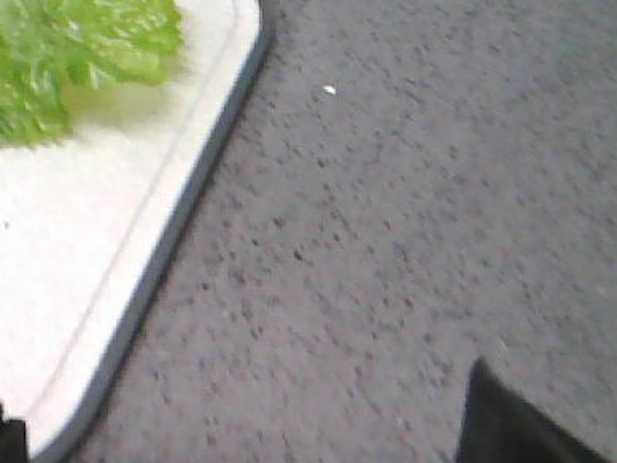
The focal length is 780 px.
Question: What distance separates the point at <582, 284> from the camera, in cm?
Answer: Maybe 31.4cm.

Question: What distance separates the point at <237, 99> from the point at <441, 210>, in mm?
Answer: 91mm

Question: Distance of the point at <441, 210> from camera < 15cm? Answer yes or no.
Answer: No

